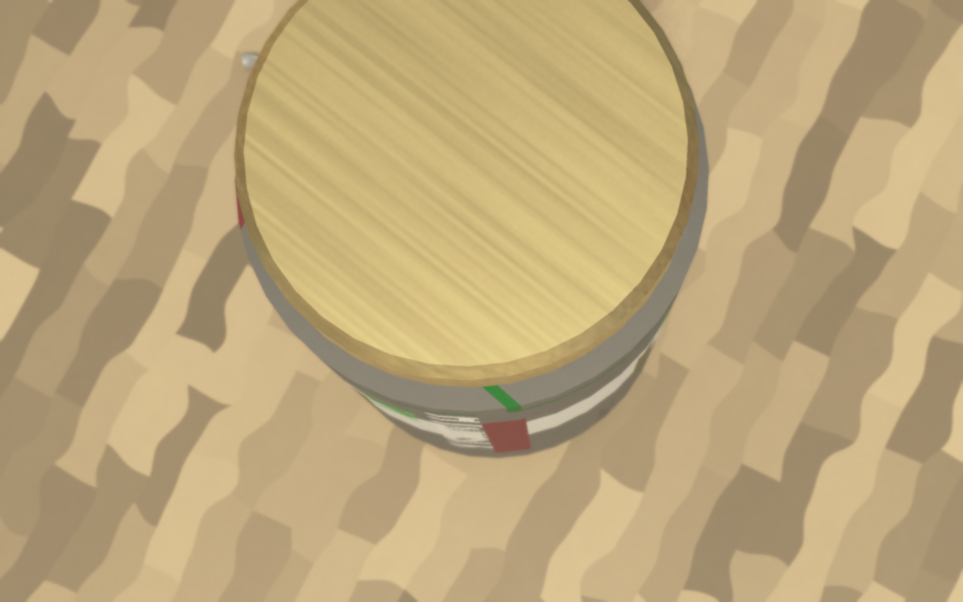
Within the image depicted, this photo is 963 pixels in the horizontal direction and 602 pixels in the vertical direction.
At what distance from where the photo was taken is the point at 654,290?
27.7cm

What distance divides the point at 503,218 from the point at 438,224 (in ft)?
0.03

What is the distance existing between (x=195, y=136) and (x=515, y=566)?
0.449ft

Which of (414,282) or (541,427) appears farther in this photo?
(541,427)

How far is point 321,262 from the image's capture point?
263 mm

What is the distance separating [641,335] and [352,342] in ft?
0.17

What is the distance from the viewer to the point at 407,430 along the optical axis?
0.38m

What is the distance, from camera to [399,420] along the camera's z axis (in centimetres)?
34.6

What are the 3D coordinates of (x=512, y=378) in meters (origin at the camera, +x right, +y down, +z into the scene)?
(0.005, 0.013, 0.266)

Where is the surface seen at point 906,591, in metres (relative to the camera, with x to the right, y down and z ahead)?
(0.103, 0.070, 0.398)

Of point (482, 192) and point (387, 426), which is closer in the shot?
point (482, 192)

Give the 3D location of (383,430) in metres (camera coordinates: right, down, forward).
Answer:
(-0.024, 0.032, 0.409)

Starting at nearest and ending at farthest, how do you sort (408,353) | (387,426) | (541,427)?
1. (408,353)
2. (541,427)
3. (387,426)

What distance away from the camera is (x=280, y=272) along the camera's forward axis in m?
0.26

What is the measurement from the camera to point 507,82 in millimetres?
266

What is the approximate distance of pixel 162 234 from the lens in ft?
1.38

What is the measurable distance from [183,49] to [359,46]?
0.17 metres

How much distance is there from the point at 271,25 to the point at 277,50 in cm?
16.2

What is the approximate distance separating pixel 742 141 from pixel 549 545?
0.11m

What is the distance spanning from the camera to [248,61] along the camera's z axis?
42.2 cm

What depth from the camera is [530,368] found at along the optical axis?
0.855 ft

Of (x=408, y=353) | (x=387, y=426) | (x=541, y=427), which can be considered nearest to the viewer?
(x=408, y=353)
